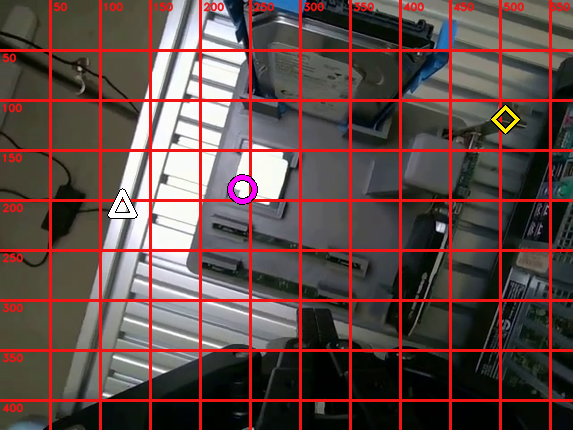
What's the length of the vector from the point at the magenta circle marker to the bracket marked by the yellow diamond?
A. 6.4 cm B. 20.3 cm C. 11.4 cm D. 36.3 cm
B
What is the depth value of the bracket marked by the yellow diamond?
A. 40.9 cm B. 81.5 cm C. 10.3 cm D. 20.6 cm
D
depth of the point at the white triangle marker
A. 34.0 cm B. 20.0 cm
A
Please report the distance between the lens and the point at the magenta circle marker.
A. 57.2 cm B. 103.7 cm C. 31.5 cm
C
